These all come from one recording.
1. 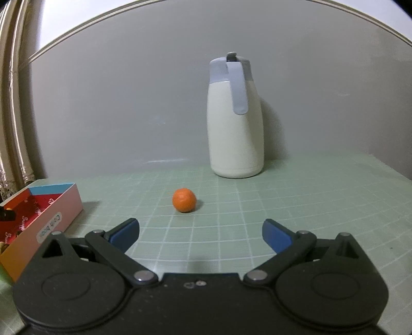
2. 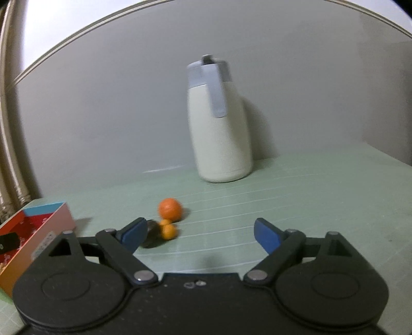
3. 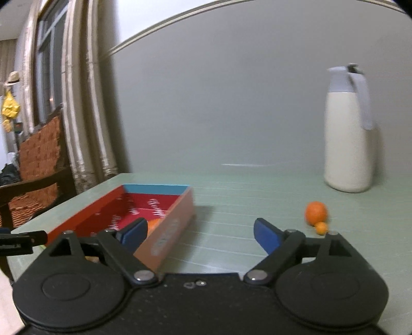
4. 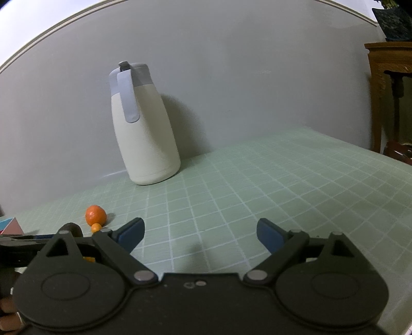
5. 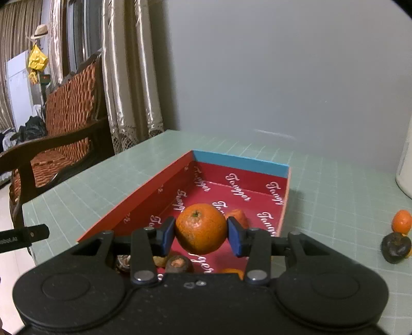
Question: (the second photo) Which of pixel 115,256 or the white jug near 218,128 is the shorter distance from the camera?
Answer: pixel 115,256

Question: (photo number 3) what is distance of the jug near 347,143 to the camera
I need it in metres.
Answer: 0.302

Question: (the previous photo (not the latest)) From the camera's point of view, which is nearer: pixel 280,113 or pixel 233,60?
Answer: pixel 233,60

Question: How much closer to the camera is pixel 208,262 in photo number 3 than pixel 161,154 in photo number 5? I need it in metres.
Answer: 0.237

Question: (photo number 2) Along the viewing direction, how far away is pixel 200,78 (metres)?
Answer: 0.355

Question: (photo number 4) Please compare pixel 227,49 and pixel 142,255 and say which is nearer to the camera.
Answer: pixel 142,255

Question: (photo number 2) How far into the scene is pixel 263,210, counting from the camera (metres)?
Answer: 0.289

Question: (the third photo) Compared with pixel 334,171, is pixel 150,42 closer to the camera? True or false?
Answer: false

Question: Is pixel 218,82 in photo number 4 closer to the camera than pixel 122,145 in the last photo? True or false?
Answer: true

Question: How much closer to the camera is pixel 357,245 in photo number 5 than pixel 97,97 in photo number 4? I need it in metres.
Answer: 0.270

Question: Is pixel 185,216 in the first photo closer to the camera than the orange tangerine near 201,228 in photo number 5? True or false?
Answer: false

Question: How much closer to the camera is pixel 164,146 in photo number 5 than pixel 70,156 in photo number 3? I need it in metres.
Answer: 0.168

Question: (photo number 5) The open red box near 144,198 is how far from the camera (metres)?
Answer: 0.244

